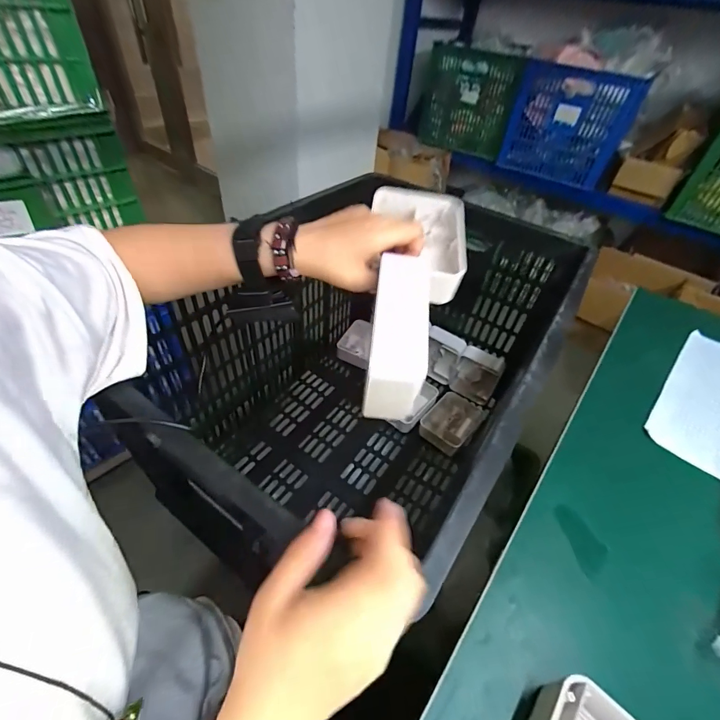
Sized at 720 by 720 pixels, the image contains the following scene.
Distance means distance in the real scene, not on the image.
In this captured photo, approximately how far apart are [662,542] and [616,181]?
1745mm

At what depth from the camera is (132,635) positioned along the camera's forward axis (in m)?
0.23

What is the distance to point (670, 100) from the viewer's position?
5.004 ft

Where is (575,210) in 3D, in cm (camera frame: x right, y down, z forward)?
(99.8, -69.0, 169.0)

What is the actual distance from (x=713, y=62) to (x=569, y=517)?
6.349ft

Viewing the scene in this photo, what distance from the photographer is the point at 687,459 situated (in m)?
0.42

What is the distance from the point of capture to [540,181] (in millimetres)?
1689

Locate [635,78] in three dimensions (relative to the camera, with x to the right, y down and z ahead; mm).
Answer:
(1010, -1031, 1339)

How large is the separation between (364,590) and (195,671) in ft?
0.97

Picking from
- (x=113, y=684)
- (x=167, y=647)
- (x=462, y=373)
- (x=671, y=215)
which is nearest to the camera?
(x=113, y=684)

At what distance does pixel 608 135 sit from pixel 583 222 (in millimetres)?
345

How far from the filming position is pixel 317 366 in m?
0.92

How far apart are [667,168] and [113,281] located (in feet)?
6.25

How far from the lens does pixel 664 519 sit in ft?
1.23

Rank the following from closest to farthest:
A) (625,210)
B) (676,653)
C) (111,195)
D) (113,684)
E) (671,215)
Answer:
1. (113,684)
2. (676,653)
3. (111,195)
4. (671,215)
5. (625,210)

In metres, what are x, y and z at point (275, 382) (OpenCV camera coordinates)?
(-0.196, 0.053, 0.842)

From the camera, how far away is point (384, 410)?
12.61 inches

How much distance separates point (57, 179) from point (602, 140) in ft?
6.01

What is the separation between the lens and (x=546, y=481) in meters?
0.39

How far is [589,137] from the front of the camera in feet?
4.92

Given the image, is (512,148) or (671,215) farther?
(512,148)

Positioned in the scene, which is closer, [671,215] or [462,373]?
[462,373]

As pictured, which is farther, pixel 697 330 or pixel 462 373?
pixel 462 373
